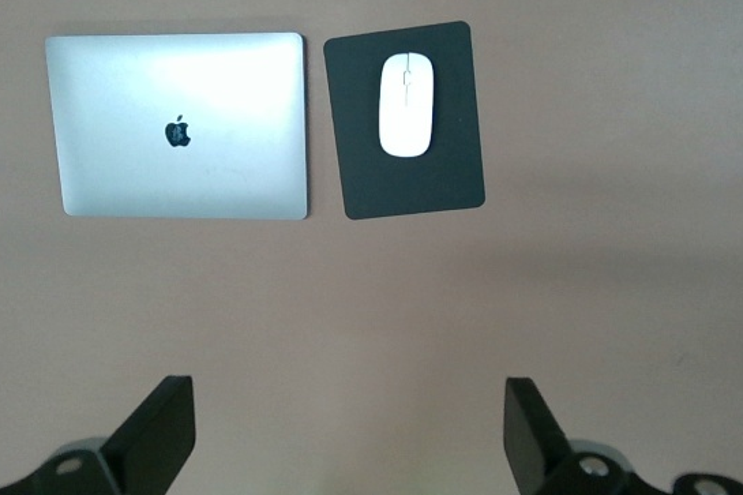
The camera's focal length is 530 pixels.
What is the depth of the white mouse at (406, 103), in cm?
58.1
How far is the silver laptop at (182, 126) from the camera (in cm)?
64.0
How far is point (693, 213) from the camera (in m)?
0.600
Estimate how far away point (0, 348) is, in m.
0.687
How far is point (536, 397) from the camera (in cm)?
13.7
